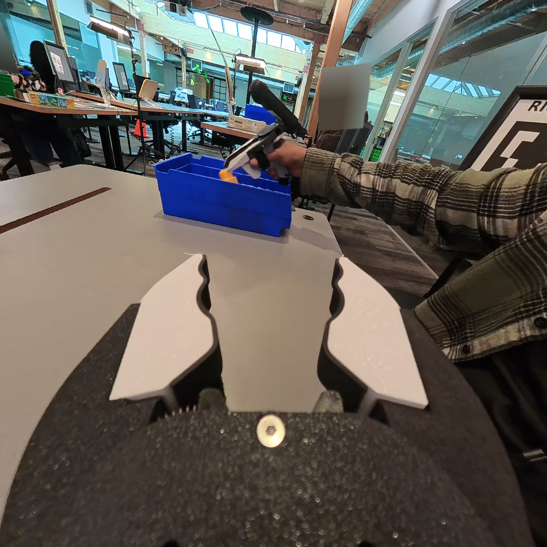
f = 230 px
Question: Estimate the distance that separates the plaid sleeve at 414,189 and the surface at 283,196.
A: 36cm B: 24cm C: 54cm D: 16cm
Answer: B

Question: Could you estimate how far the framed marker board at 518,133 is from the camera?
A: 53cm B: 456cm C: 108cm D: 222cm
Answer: A

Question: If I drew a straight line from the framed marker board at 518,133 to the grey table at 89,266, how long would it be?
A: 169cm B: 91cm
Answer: B

